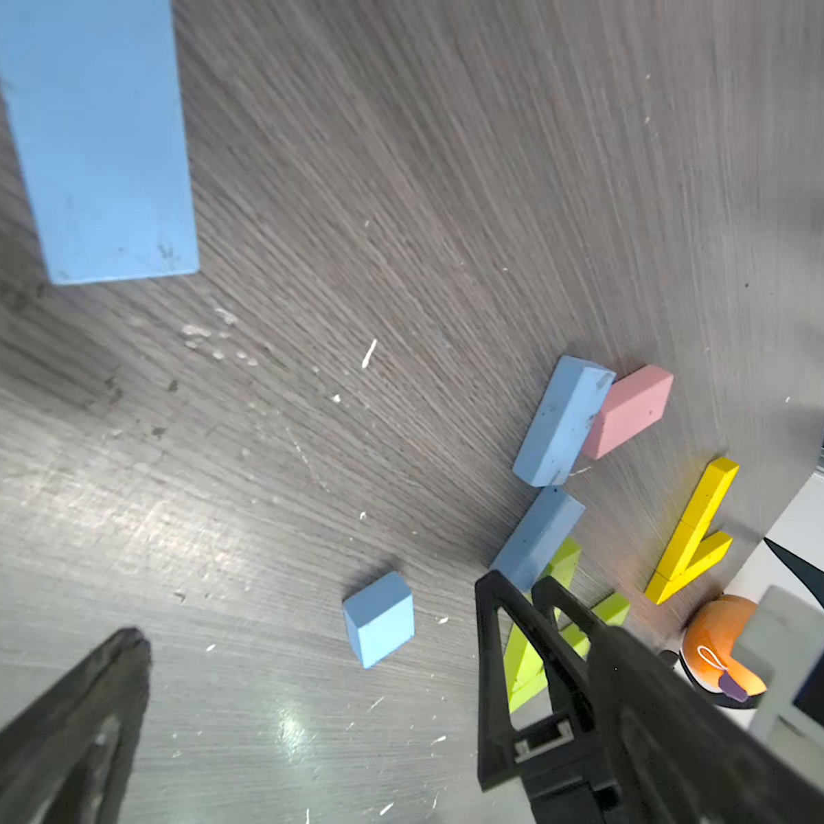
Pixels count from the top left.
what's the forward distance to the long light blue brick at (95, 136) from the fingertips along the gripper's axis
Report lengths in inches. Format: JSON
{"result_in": 1.3}
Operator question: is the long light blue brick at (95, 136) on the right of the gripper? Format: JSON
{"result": false}
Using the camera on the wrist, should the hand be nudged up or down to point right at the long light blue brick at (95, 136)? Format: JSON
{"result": "up"}
